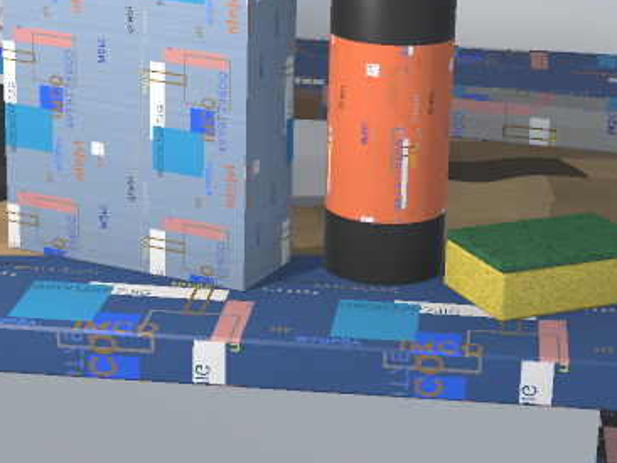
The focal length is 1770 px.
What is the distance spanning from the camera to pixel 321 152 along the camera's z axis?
134.8cm

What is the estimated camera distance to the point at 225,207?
1.059 m

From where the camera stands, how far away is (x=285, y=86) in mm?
1077

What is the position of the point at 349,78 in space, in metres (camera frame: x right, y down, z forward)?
(0.025, -0.091, 1.057)

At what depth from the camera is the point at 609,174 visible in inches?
52.50

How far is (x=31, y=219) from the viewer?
112.3 centimetres

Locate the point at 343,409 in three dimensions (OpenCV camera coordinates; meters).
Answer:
(0.037, 0.190, 1.888)

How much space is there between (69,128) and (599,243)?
32.9 cm

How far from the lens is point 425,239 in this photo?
1087 mm

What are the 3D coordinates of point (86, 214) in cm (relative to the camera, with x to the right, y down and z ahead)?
(-13.6, -1.0, 110.4)

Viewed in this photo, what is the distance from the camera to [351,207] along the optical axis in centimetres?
107.9

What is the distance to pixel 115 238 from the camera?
1.099m

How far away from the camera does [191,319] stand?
102.7 centimetres
